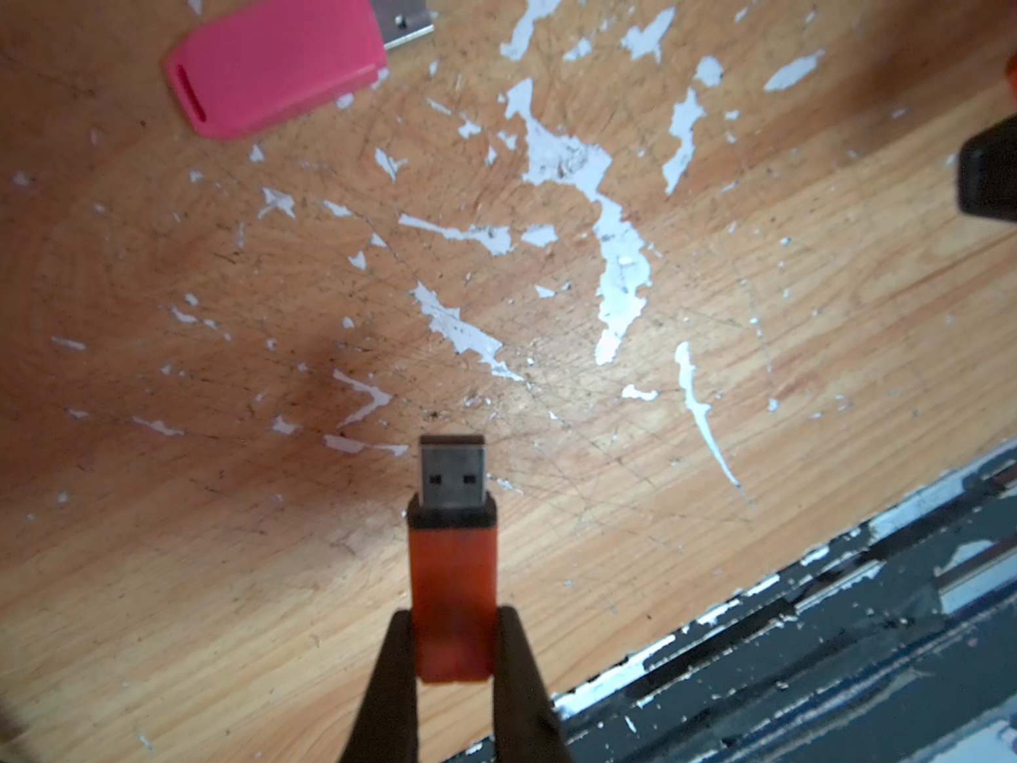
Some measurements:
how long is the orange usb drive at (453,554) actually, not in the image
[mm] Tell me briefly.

From one end to the other, the orange usb drive at (453,554) is roughly 48 mm.

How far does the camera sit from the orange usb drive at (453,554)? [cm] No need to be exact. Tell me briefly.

Along the camera's viewing axis, the orange usb drive at (453,554) is 8 cm out.

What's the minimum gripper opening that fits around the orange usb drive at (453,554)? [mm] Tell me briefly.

Edge to edge, the orange usb drive at (453,554) spans 17 mm.

